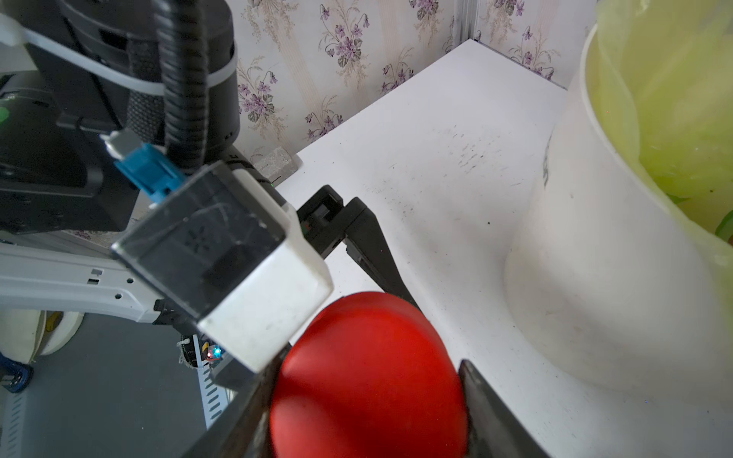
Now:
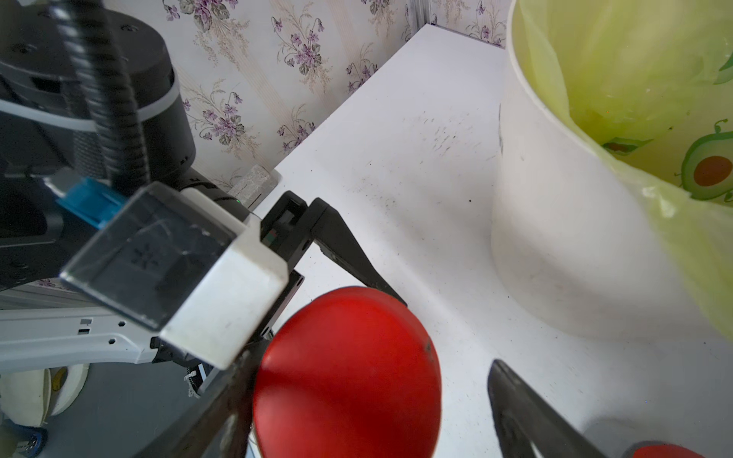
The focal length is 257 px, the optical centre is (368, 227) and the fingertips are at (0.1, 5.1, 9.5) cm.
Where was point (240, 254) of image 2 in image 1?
[292, 253]
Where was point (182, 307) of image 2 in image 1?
[226, 300]
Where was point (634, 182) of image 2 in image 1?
[707, 246]
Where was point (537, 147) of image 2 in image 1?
[594, 188]
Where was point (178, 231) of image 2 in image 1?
[235, 218]
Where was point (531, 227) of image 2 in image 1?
[562, 264]
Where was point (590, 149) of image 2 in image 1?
[660, 202]
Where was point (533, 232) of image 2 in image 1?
[563, 270]
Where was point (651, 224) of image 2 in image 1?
[717, 291]
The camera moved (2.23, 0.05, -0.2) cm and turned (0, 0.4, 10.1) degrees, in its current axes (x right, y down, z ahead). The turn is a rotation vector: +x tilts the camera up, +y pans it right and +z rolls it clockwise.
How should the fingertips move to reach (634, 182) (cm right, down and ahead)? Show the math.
Match in image 1: (707, 246)
Lens distortion: small
With the camera's turn undone = (707, 246) rotated by (0, -0.4, -10.1) degrees = (700, 187)
Shift in x = 700 − 634 = 66 px
Pixels from centre = 700 − 368 = 332 px
Depth = (focal length × move right − pixels from centre × move ahead) ÷ shift = (257 × 2.23 − 332 × (-0.2)) ÷ 66 = (573.11 − (-66.4)) ÷ 66 = 639.51 ÷ 66 = 9.7 cm
Right of the camera = (x − centre x) × depth ÷ focal length = (634 − 368) × 9.7 ÷ 257 = 10.0 cm
Down from the camera = (y − centre y) × depth ÷ focal length = (182 − 227) × 9.7 ÷ 257 = -1.7 cm
From the fingertips = (right, down, depth) − fingertips = (10.0, -1.7, 9.7) − (0.1, 5.1, 9.5) = (9.9, -6.8, 0.2) cm
Between the fingers? no
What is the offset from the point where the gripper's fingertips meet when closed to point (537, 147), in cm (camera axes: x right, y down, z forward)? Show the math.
Match in image 1: (594, 188)
Lens distortion: small
With the camera's turn undone = (594, 188) rotated by (0, -0.4, -10.1) degrees = (581, 150)
Shift in x = 581 − 537 = 44 px
Pixels from centre = 581 − 368 = 213 px
Depth = (focal length × move right − pixels from centre × move ahead) ÷ shift = (257 × 2.23 − 213 × (-0.2)) ÷ 44 = (573.11 − (-42.6)) ÷ 44 = 615.71 ÷ 44 = 14.0 cm
Right of the camera ≈ 9.2 cm
Down from the camera ≈ -4.1 cm
From the fingertips = (right, down, depth) − fingertips = (9.2, -4.1, 14.0) − (0.1, 5.1, 9.5) = (9.1, -9.2, 4.5) cm
Between the fingers? no
